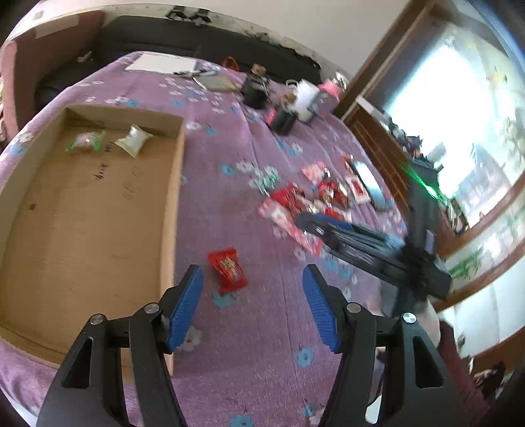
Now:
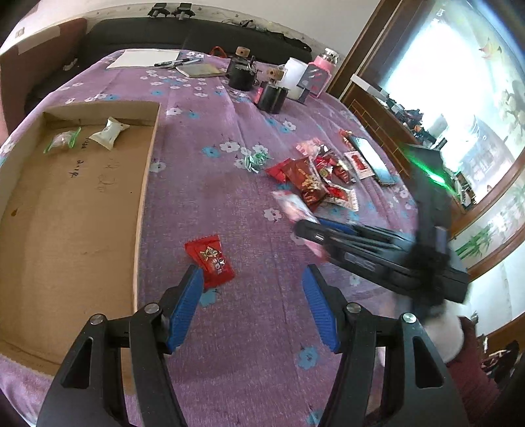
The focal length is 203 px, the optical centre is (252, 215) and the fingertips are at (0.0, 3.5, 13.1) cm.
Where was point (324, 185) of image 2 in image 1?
[325, 208]
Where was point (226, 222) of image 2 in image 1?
[241, 237]
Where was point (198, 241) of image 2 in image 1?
[218, 252]
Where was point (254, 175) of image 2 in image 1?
[265, 196]
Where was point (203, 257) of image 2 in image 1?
[222, 266]
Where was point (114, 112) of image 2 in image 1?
[138, 119]
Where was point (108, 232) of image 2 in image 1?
[135, 238]
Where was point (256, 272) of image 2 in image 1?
[265, 282]
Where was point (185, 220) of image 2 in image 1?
[206, 233]
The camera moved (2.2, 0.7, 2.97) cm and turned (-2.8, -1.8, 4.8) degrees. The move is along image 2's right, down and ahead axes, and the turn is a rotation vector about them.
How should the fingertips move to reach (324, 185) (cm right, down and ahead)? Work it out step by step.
Same point in image 1: (325, 208)
Lens distortion: small
With the camera's turn undone = (325, 208) rotated by (2.8, 1.8, -4.8) degrees = (331, 191)
Shift in x = 331 - 324 = 7 px, too small to triangulate
Depth by eye ~ 25.7 cm
Right of the camera ~ 9.5 cm
Down from the camera ~ -4.0 cm
From the fingertips = (right, down, depth) - fingertips = (9.5, -4.0, 25.7) - (0.0, 3.5, 13.1) = (9.5, -7.5, 12.6) cm
Between the fingers? no
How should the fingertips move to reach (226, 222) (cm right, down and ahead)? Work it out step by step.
Same point in image 1: (241, 237)
Lens distortion: small
With the camera's turn undone = (241, 237) rotated by (2.8, 1.8, -4.8) degrees = (249, 228)
Shift in x = 249 - 226 = 23 px
Pixels from centre = 249 - 252 = -3 px
Depth = (focal length * move right - pixels from centre * move ahead) / shift = (203 * 2.2 - (-3) * 2.97) / 23 = (446.6 - (-8.91)) / 23 = 455.51 / 23 = 19.8 cm
Right of the camera = (x - centre x) * depth / focal length = (226 - 252) * 19.8 / 203 = -2.5 cm
Down from the camera = (y - centre y) * depth / focal length = (222 - 215) * 19.8 / 203 = 0.7 cm
From the fingertips = (right, down, depth) - fingertips = (-2.5, 0.7, 19.8) - (0.0, 3.5, 13.1) = (-2.5, -2.8, 6.7) cm
Between the fingers? no
